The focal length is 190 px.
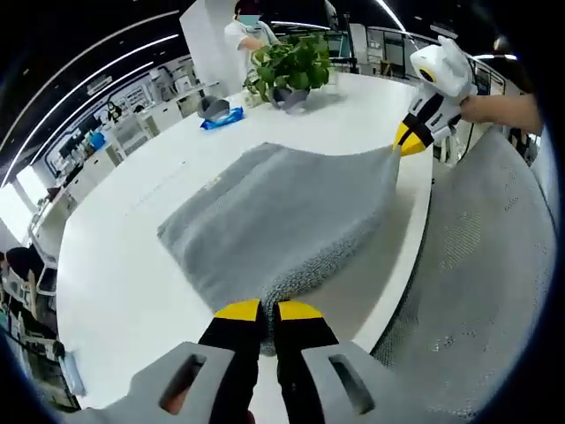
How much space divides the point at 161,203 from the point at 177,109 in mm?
2541

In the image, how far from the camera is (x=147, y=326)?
7.81 inches

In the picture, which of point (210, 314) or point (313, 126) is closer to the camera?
point (210, 314)

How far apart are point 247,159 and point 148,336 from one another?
15.39 inches

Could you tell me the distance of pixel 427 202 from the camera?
25.5 cm

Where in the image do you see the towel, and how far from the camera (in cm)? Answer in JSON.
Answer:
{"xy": [274, 220], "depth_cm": 27.2}

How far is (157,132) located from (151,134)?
0.100m

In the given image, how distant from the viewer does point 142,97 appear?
3845 mm

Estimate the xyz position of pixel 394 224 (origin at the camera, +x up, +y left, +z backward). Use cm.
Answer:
(-1.5, -18.1, -24.5)

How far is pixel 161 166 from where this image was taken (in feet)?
1.719

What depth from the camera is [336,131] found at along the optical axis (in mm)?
458

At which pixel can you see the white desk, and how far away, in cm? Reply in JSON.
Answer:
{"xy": [124, 265], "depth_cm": 28.3}

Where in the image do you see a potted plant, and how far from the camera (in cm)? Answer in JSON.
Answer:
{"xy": [291, 66], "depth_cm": 52.3}

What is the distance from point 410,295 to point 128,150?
289.0 cm

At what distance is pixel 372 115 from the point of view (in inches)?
20.36

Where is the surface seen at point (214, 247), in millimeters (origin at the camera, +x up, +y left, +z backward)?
(-47, 89, -259)

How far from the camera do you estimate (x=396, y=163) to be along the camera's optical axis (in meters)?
0.218

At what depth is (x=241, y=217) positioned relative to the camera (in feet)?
0.937

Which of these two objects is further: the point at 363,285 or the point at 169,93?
the point at 169,93

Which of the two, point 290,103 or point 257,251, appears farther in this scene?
point 290,103
